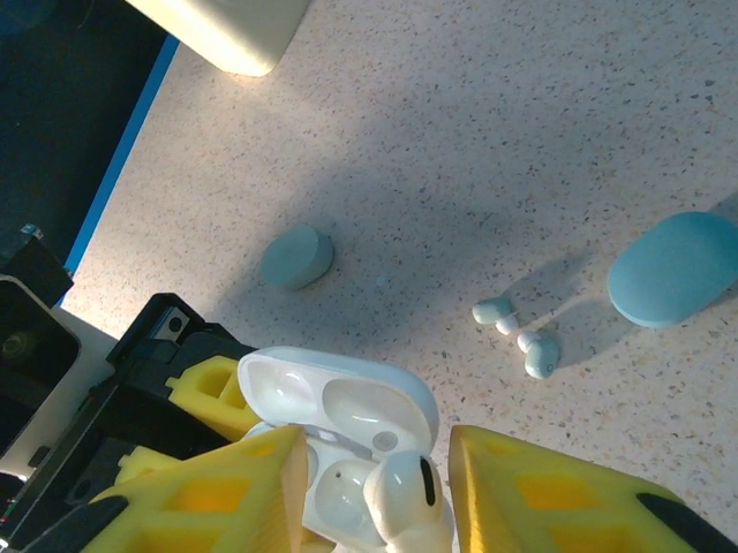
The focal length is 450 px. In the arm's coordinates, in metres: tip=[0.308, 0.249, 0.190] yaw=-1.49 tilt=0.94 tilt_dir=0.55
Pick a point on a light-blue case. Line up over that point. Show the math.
Light-blue case: at (675, 271)
Where the gripper would land: (390, 448)
Error right in the picture: about 0.068 m
Error up in the picture: about 0.074 m
Picture right, in the arm's axes = (cos(yaw), sin(yaw)) = (cos(-1.49), sin(-1.49)) = (0.081, -0.997)
Picture up, in the arm's axes = (-sin(yaw), cos(yaw)) = (0.997, 0.081)
Move = error right * picture right + error up * picture up = 0.068 * (0.081, -0.997) + 0.074 * (0.997, 0.081) = (0.079, -0.062) m
New position = tip + move = (0.308, 0.249) + (0.079, -0.062) = (0.387, 0.187) m
Distance to move = sqrt(0.079^2 + (-0.062)^2) = 0.100 m
Lined up before moving (within 0.02 m)? 0.100 >= 0.02, so no
